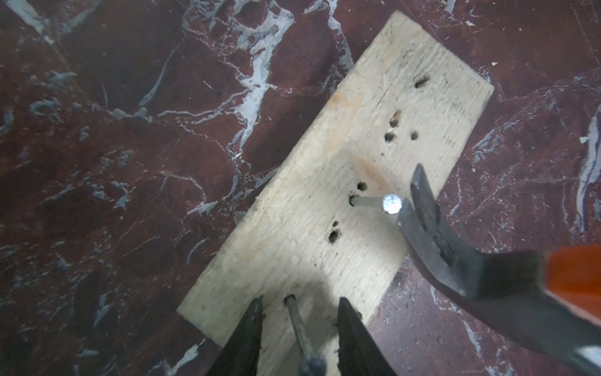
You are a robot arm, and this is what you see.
In this image, the wooden board located at (278, 257) sits on the gripper's left.
From the viewpoint of this photo, the wooden board located at (278, 257) is 103 mm away.
Per the wrist feed, pointing the jaws at the wooden board located at (278, 257) needs a move up.
